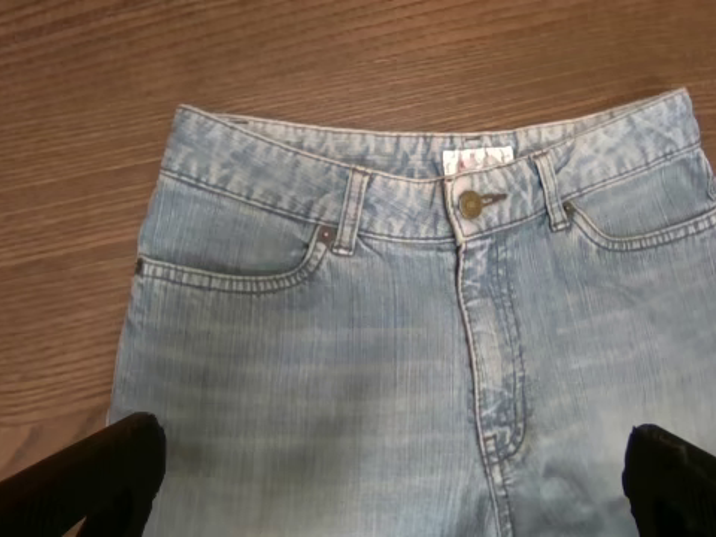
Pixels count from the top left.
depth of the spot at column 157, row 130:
11.8 in
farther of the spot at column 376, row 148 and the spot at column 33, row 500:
the spot at column 376, row 148
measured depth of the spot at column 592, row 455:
12.2 in
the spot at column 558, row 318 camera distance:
12.3 in
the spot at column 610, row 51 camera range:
12.8 in
